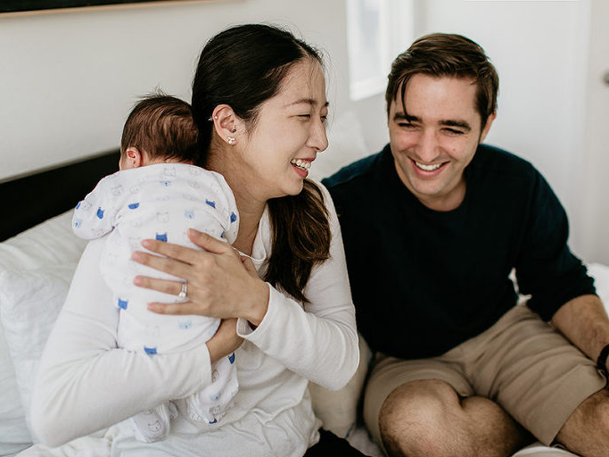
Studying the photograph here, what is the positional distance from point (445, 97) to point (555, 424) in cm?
83

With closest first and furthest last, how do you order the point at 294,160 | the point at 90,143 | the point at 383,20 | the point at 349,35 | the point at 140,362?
1. the point at 140,362
2. the point at 294,160
3. the point at 90,143
4. the point at 349,35
5. the point at 383,20

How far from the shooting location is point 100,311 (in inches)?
40.4

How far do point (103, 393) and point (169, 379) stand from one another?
0.33ft

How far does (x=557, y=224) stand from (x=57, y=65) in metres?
1.37

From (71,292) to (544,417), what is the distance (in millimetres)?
1134

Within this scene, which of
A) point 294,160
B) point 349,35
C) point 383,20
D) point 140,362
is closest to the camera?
point 140,362

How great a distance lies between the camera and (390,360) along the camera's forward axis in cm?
178

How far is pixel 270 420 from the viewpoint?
4.17ft

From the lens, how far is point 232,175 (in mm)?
1248

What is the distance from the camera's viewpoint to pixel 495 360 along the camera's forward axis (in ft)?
5.66

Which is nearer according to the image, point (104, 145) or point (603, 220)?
point (104, 145)

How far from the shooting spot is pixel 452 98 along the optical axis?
156 cm

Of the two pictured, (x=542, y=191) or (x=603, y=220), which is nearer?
(x=542, y=191)

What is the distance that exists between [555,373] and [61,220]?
49.7 inches

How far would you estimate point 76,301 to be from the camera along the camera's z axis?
1020 millimetres

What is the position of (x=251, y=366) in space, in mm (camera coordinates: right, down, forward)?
(-107, 279, 1276)

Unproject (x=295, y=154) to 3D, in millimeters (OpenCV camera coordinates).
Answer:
(-17, -142, 1211)

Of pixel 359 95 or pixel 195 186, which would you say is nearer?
pixel 195 186

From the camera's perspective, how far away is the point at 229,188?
44.7 inches

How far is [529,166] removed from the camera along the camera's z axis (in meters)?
1.73

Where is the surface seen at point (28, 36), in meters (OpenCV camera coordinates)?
(-0.63, -0.44, 1.46)

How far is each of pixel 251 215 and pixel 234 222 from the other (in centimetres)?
14
